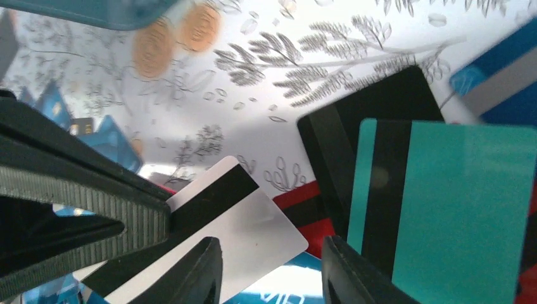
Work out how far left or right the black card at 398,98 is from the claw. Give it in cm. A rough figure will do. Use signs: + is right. 5
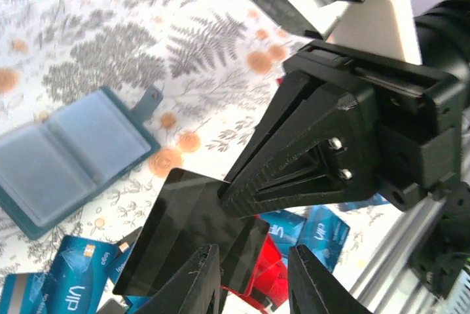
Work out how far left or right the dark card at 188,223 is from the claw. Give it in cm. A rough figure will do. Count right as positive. -4
